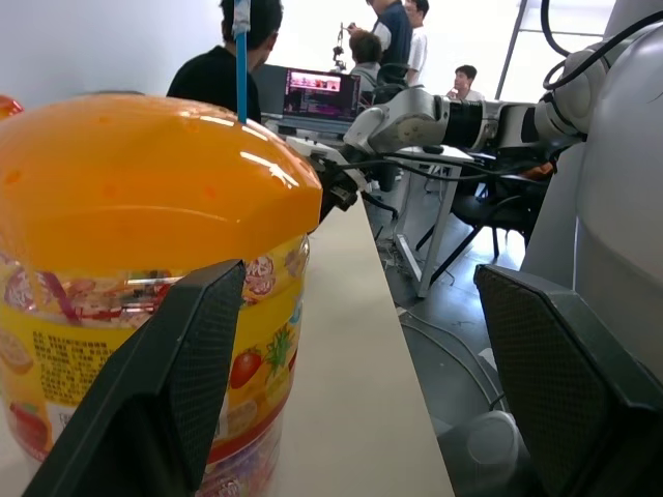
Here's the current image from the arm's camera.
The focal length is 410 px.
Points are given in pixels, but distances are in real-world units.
What is the distance between the spot at pixel column 159, row 345 and the spot at pixel column 335, row 159, measured point to point? approx. 42.7 cm
What is the distance between the spot at pixel column 175, row 204 and the spot at pixel column 519, row 424, measured point to point? approx. 10.7 cm
What is the distance between the spot at pixel column 70, row 397 and the spot at pixel column 281, row 477, measured point to point? approx. 18.6 cm
